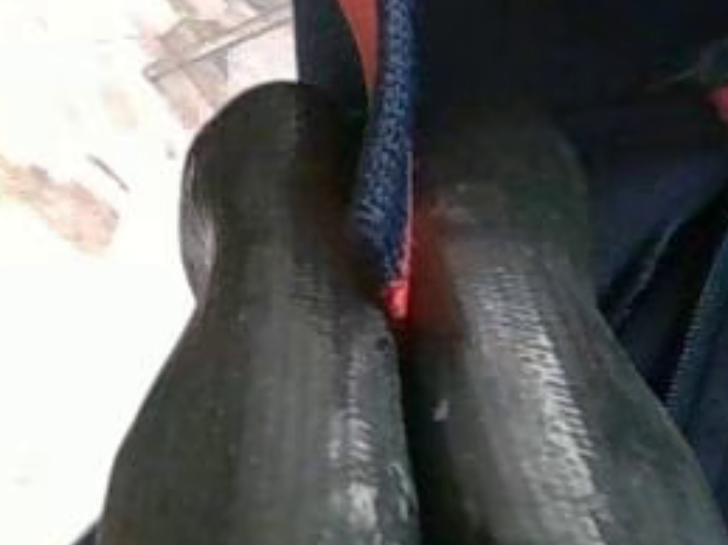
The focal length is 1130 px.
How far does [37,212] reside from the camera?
113.8cm

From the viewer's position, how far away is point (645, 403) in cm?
6.5

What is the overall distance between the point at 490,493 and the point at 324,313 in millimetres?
14

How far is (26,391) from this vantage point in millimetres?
982

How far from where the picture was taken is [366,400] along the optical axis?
0.202 ft

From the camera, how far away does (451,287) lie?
70 mm

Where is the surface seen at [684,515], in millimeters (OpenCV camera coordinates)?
(16, 12, 61)

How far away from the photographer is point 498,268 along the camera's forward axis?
0.230ft

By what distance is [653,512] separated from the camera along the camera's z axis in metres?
0.060

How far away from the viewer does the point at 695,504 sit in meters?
0.062

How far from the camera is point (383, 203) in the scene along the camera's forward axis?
7.5cm

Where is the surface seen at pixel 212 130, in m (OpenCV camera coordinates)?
(-0.012, -0.011, 0.089)

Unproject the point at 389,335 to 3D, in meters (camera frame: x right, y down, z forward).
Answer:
(0.001, 0.004, 0.068)
